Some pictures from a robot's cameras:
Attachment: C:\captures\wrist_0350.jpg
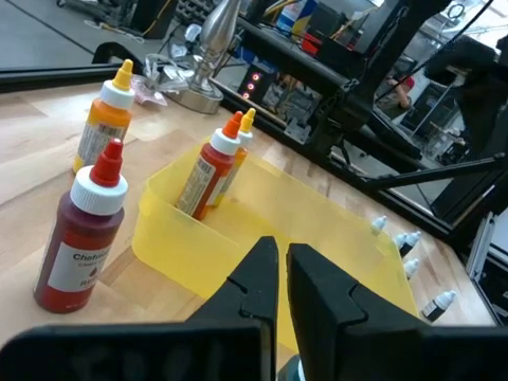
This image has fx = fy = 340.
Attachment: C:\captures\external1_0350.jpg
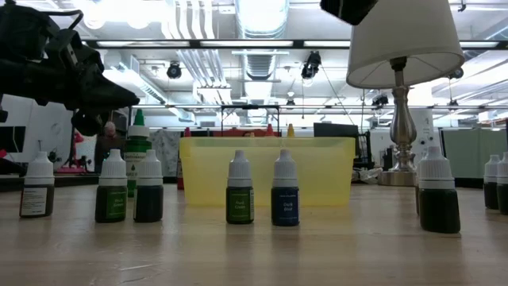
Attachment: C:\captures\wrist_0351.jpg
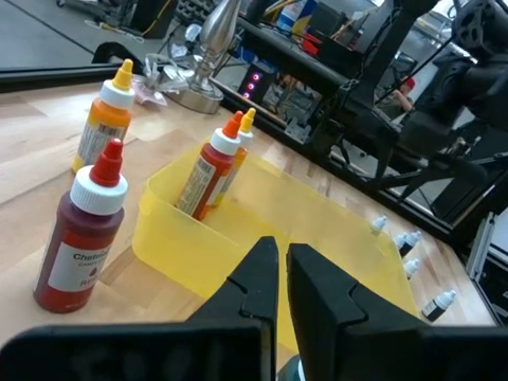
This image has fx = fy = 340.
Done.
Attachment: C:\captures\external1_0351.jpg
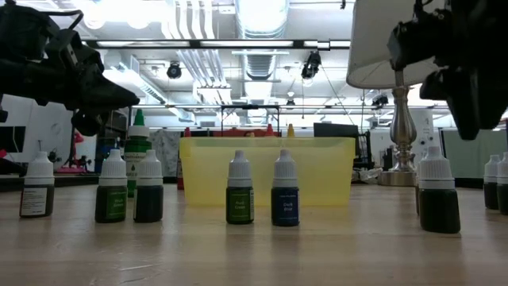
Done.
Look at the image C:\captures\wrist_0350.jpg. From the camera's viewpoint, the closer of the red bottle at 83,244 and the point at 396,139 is the red bottle at 83,244.
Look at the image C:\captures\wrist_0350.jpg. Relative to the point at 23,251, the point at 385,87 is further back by 62.1 centimetres.
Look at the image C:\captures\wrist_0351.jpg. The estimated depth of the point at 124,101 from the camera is 31.2 centimetres.
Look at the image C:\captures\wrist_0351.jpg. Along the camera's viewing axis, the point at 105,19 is 380.4 centimetres out.
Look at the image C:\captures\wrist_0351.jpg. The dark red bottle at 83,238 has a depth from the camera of 19.3 centimetres.
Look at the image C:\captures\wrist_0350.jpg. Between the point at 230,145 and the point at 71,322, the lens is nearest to the point at 71,322.
